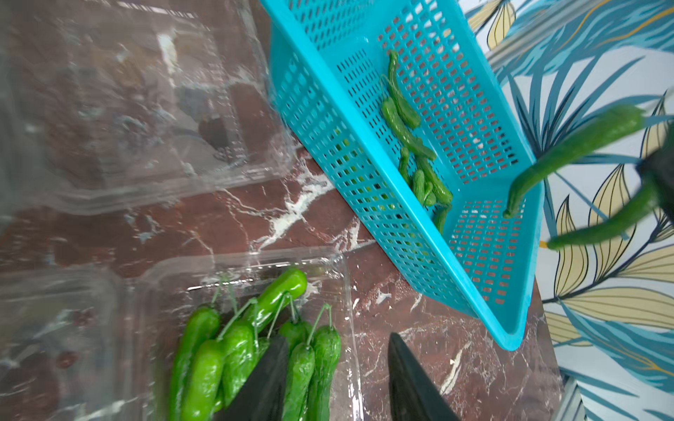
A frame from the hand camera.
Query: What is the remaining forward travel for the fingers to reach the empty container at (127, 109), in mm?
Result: roughly 125 mm
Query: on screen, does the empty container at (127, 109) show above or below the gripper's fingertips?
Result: above
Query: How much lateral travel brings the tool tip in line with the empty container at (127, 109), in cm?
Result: 15.5 cm left
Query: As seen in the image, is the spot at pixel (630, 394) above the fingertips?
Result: no
